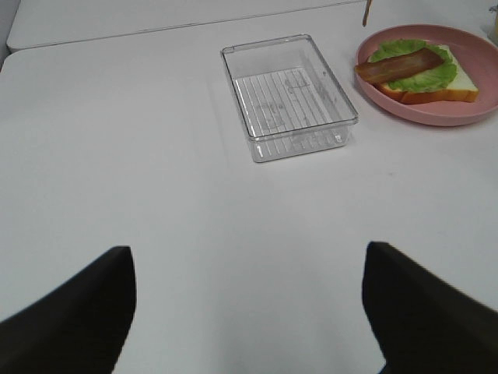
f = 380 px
Question: Where along the depth axis is the bread, counting from the camera, in centimetres? No need to be exact.
Answer: 51 cm

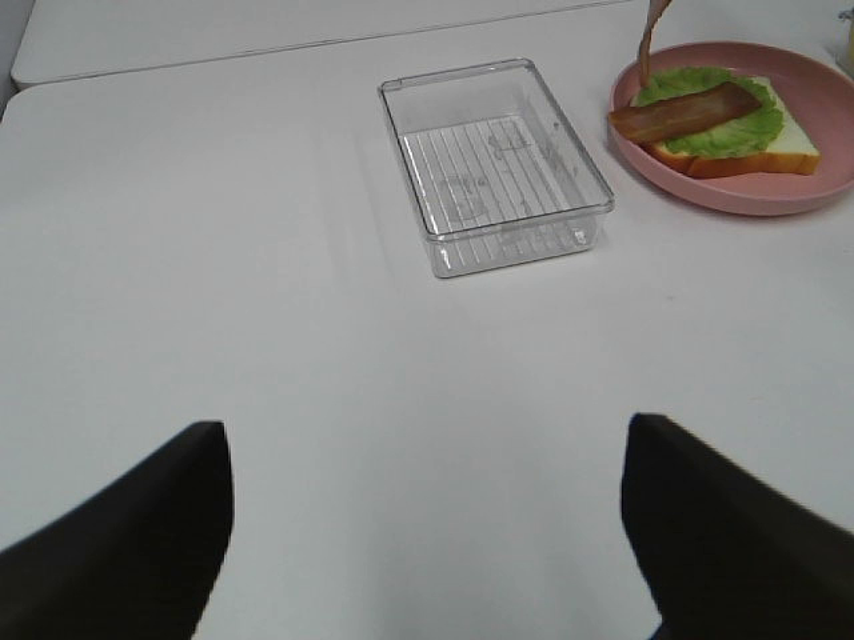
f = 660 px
Question: Where along the depth axis is the pink-brown bacon slice at pixel (659, 120), counting from the camera, in centimetres? No need to be exact.
Answer: 53 cm

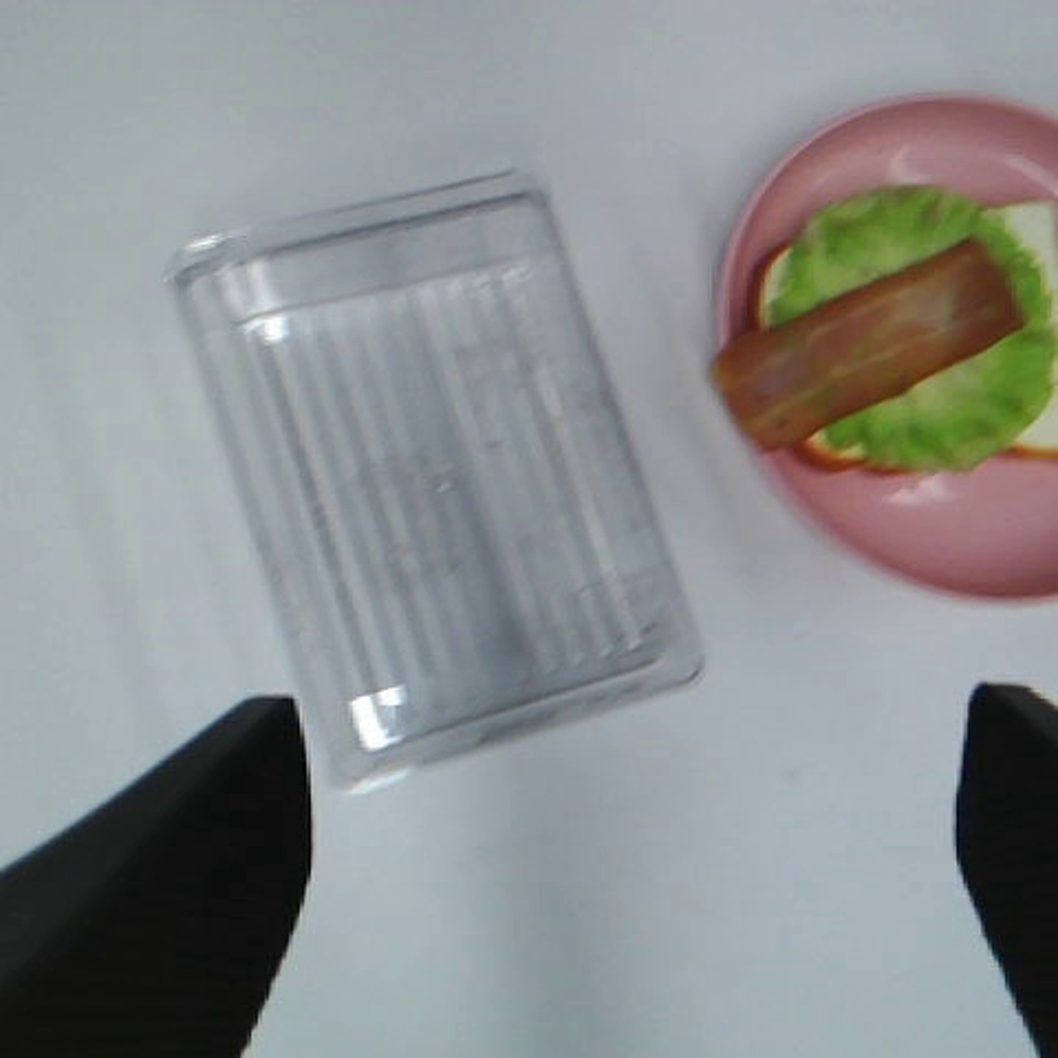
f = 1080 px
Question: Where along the depth axis is the pink-brown bacon slice, counting from the camera, in centimetres? No need to be exact.
Answer: 41 cm

